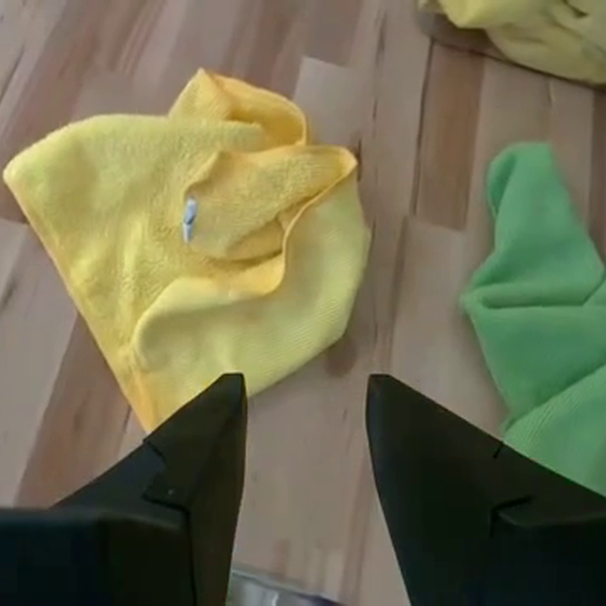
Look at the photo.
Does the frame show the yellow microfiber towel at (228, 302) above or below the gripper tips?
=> Above.
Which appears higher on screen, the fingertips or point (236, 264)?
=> Point (236, 264).
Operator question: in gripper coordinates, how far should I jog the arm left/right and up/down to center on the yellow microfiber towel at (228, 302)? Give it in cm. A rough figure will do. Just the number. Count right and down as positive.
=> -3, 4
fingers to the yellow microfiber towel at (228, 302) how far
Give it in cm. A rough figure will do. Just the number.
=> 19
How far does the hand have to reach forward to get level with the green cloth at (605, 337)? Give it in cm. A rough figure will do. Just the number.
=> 19
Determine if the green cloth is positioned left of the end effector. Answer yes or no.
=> No.
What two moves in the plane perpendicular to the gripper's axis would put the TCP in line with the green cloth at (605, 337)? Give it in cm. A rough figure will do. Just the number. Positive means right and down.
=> 18, 7
